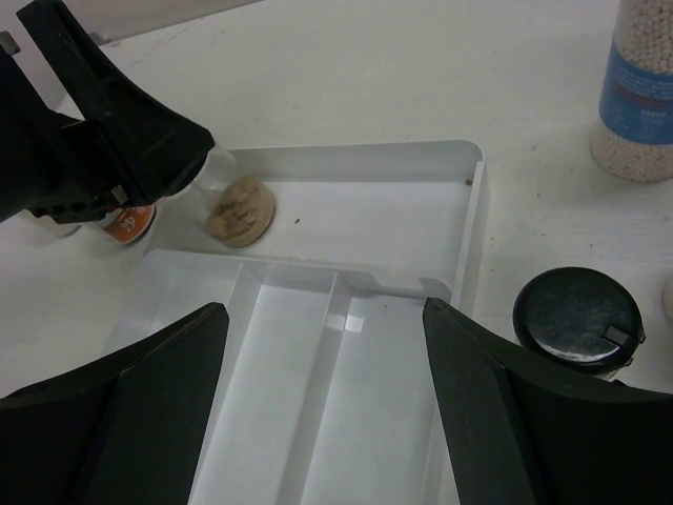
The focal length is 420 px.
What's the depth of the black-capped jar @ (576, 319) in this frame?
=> 145 millimetres
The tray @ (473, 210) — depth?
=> 248 millimetres
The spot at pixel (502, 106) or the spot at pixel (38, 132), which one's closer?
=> The spot at pixel (38, 132)
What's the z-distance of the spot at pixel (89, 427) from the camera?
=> 68 millimetres
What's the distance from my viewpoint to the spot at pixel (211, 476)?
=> 281 millimetres
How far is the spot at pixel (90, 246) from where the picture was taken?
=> 451 millimetres
